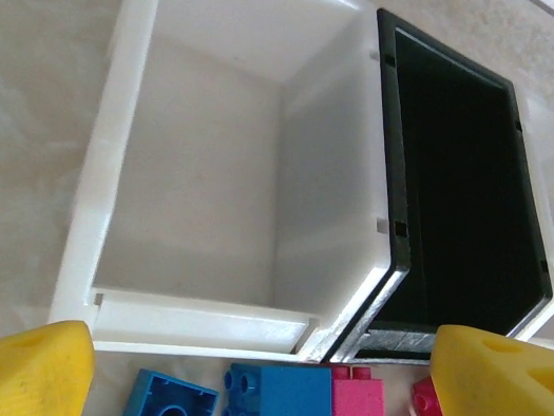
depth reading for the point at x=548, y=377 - 7.3 cm
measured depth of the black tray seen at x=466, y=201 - 27.8 cm
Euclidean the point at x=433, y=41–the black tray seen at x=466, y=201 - 10.5 cm
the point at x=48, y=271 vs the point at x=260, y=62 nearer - the point at x=48, y=271
